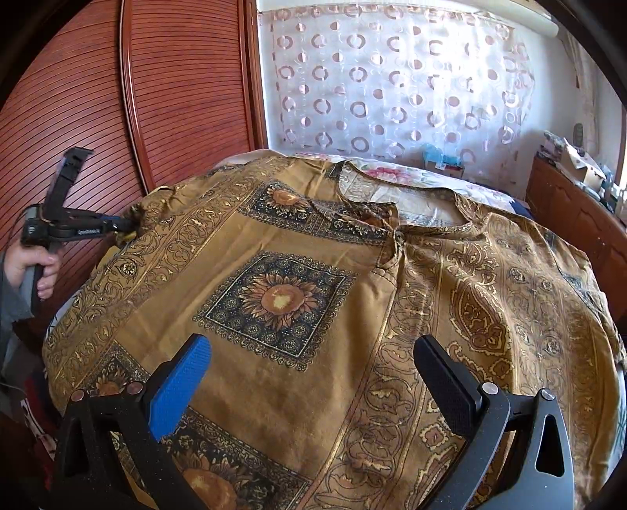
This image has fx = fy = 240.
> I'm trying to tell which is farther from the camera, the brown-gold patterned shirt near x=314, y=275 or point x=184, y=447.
The brown-gold patterned shirt near x=314, y=275.
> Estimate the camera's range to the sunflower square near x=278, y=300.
191 millimeters.
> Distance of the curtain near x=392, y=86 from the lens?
1376 millimeters.
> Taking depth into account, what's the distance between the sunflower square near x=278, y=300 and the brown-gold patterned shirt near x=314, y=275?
38 millimeters.
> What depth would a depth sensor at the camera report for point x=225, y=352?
158 millimeters.
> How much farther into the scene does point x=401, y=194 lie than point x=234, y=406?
186 millimeters.
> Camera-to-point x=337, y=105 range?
1633 millimeters.
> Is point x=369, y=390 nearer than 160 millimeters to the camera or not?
Yes.
